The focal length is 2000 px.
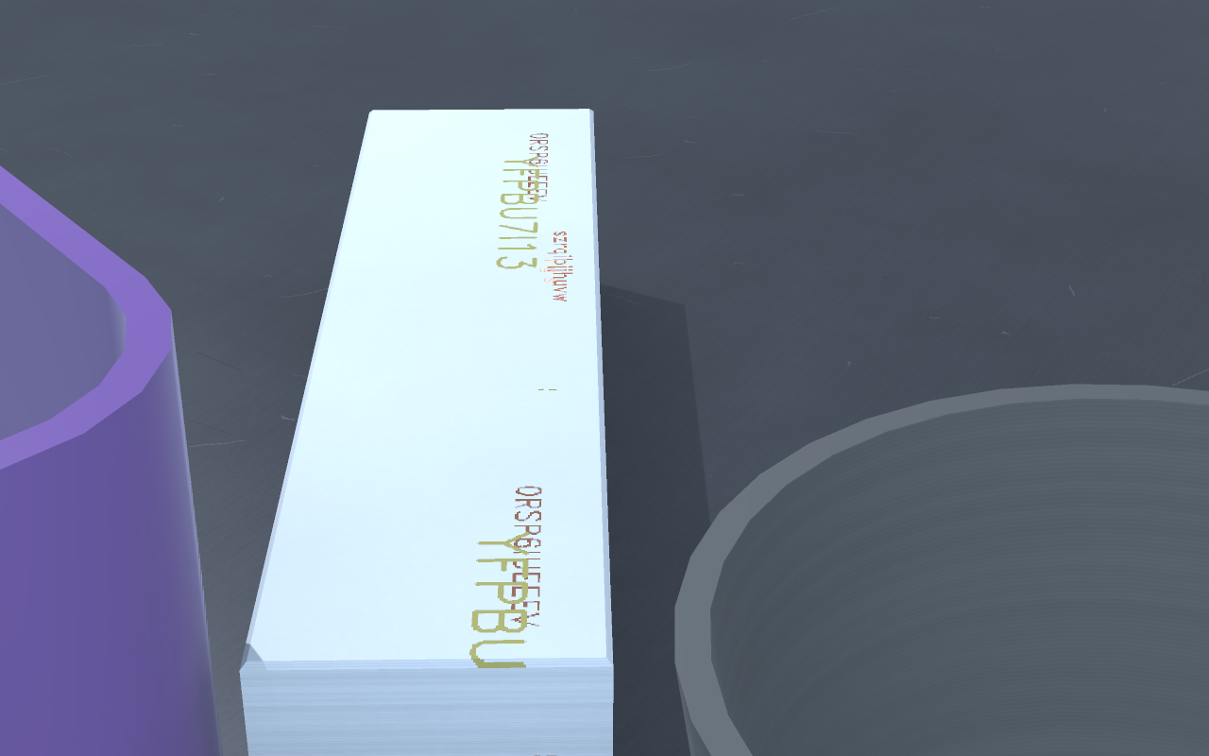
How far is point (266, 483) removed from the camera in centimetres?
34.9

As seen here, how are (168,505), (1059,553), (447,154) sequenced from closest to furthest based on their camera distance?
1. (1059,553)
2. (168,505)
3. (447,154)

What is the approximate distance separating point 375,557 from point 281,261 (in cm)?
17.9

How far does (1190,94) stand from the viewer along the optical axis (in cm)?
51.6

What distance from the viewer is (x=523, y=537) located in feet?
0.865

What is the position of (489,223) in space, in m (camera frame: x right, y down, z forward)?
(-0.020, -0.027, 0.351)

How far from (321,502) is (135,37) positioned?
0.317m

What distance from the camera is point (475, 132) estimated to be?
388 millimetres

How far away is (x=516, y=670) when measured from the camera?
0.789ft

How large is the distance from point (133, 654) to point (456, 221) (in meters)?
0.142

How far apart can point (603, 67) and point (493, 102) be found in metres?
0.038

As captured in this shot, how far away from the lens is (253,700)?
242 mm

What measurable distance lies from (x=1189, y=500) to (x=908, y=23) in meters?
0.379

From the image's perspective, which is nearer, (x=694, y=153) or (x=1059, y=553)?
(x=1059, y=553)

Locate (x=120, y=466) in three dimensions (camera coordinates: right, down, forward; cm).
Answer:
(-5.2, 1.0, 21.6)

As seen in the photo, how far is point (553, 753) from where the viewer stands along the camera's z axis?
0.247 meters

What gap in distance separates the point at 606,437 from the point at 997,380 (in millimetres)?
78

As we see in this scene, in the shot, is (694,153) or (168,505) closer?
(168,505)

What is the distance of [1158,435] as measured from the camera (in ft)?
0.663

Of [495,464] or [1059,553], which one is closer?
[1059,553]

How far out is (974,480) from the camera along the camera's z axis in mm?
202

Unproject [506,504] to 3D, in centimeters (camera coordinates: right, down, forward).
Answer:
(-1.3, 1.7, 27.1)

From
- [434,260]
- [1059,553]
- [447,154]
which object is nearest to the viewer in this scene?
[1059,553]
